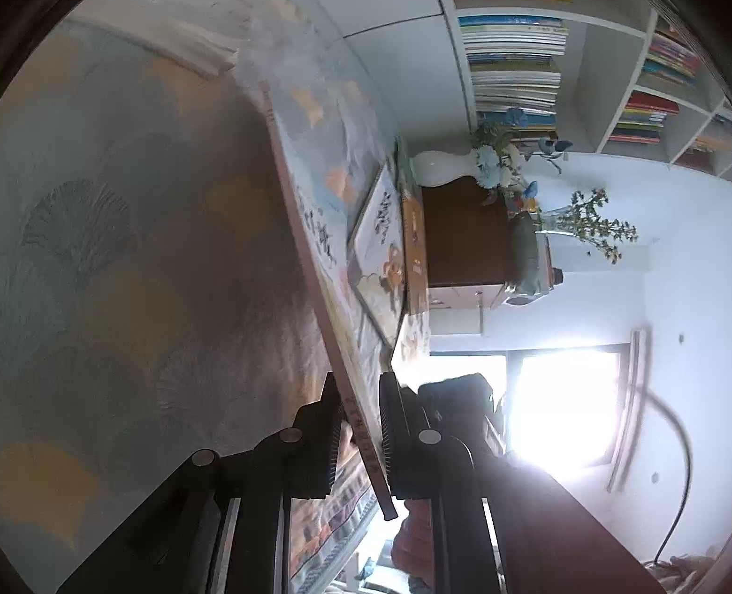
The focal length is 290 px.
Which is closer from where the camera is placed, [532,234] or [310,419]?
[310,419]

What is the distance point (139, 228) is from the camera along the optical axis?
3.56 inches

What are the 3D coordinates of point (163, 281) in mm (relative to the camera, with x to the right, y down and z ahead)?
(-87, -7, 103)

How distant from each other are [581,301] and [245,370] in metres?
2.117

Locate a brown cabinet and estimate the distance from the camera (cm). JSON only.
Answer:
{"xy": [467, 237], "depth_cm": 73.7}

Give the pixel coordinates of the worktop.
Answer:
(105, 256)

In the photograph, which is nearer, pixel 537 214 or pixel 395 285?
pixel 395 285

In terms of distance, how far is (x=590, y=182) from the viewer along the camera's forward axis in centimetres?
72.8

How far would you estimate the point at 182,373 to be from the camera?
0.109 metres

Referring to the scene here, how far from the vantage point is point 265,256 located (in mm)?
171

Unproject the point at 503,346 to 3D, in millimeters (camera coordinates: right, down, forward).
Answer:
(973, 342, 1875)

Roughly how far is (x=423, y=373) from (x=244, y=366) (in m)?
0.454

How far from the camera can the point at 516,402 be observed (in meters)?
1.846

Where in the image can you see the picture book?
[316, 237]

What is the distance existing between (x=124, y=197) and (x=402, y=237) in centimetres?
39.8

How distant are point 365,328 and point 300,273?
12.5 centimetres

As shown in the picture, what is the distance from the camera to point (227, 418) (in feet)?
0.429

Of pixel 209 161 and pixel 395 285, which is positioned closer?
pixel 209 161

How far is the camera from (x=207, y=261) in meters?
0.127

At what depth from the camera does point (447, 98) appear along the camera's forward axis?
0.483 metres
